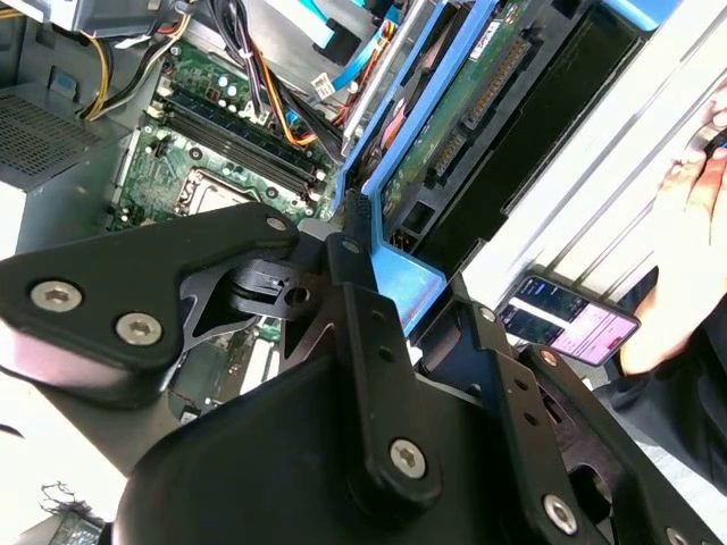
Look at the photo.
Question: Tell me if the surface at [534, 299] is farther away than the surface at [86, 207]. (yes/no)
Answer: yes

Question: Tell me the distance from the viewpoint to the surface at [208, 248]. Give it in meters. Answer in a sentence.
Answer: The surface at [208, 248] is at a depth of 0.088 m.

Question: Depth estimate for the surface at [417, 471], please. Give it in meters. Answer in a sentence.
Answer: Measured from the camera, the surface at [417, 471] is 0.062 m away.

